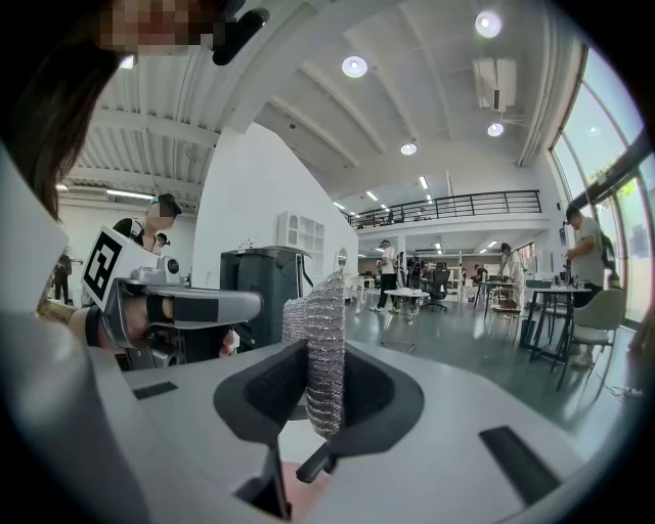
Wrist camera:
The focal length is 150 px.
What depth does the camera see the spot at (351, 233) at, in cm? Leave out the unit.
436.1
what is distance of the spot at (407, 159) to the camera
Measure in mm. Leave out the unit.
4760
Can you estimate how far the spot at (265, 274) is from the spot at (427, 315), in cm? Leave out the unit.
326.3
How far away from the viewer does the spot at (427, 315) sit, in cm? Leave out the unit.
280.8
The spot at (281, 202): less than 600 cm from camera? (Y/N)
Y
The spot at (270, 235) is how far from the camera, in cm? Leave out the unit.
245.0
